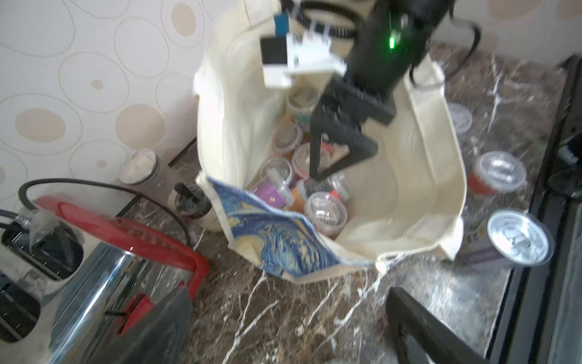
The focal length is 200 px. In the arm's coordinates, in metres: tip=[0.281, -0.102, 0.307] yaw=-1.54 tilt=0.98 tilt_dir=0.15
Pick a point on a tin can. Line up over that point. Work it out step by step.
Tin can: at (512, 240)
Spot straight below the gripper: (318, 300)
Offset right in the picture ≈ 0.281 m
Offset up in the picture ≈ 0.069 m
Picture right, in the arm's axes = (cos(yaw), sin(yaw)) = (cos(-1.54), sin(-1.54)) = (0.031, -1.000)
Picture up, in the arm's axes = (-sin(yaw), cos(yaw)) = (1.000, 0.031)
Move = offset right × picture right + offset up × picture up = 0.281 × (0.031, -1.000) + 0.069 × (1.000, 0.031) = (0.078, -0.279) m
Goal = tip + move = (0.281, -0.102) + (0.078, -0.279) = (0.359, -0.381) m
Distance to move = √(0.078² + (-0.279)²) = 0.290 m
Already lined up (within 0.02 m)? 0.290 ≥ 0.02, so no
